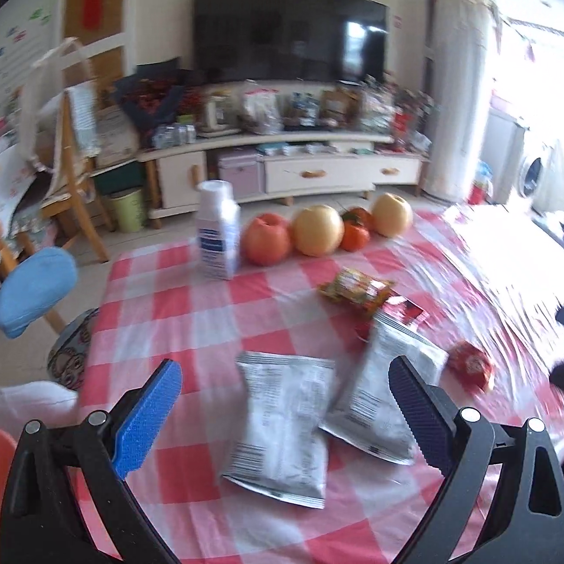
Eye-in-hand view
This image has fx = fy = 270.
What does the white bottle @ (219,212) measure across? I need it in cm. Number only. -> 6
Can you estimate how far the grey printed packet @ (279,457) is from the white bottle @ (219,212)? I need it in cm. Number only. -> 27
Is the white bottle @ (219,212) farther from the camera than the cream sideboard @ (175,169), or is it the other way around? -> cream sideboard
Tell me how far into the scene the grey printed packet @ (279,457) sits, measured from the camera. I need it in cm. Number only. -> 18
